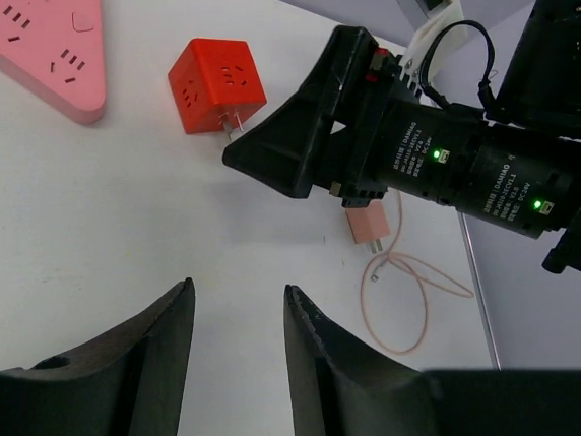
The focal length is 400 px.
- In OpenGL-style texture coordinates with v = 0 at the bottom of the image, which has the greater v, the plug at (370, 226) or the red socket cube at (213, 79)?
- the red socket cube
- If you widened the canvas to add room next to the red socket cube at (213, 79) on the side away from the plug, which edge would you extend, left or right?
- left
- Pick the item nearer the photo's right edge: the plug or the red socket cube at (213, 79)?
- the plug
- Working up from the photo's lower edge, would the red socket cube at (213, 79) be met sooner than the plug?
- no
